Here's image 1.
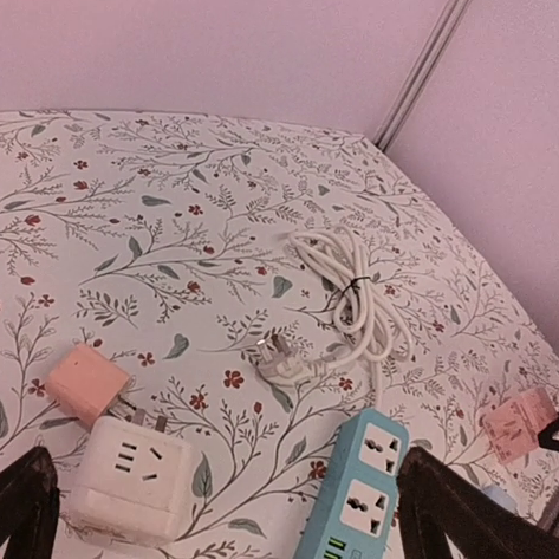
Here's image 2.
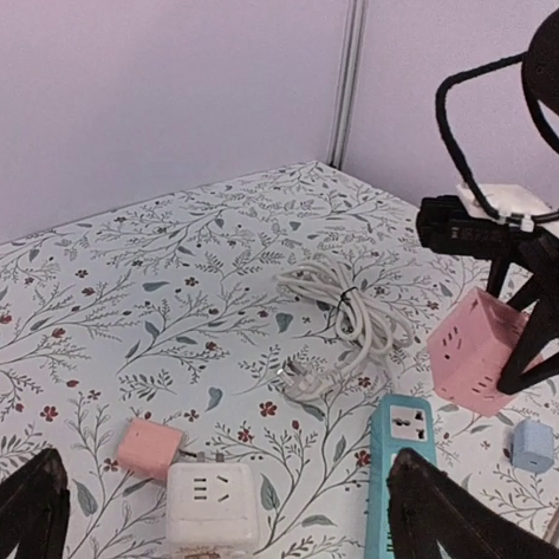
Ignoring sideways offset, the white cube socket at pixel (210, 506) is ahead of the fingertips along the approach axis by 0.075 m.
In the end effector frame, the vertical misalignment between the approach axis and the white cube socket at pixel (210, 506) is 0.136 m down.
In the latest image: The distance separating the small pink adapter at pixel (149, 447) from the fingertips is 0.213 m.
